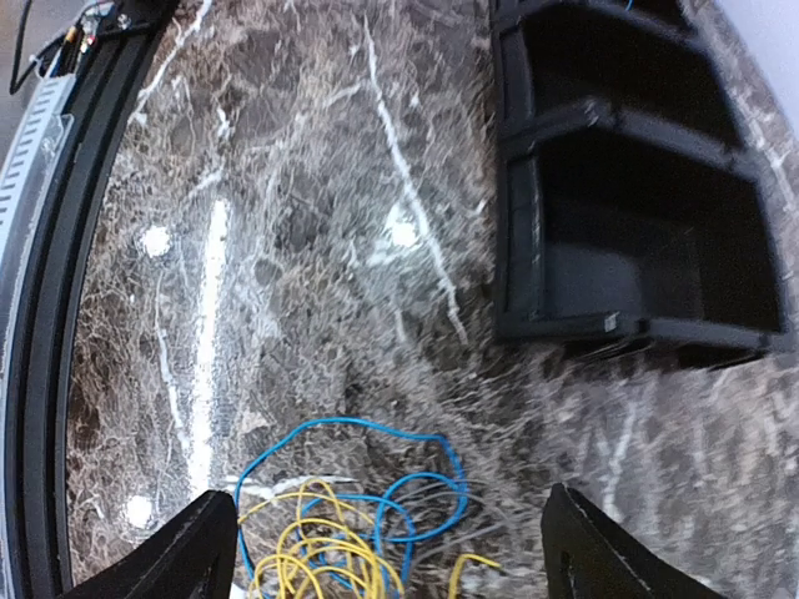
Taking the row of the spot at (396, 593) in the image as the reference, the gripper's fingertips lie above it.
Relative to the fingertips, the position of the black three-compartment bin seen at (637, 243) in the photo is higher.
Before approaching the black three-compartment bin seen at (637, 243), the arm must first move 170 millimetres to the right and 11 millimetres up.
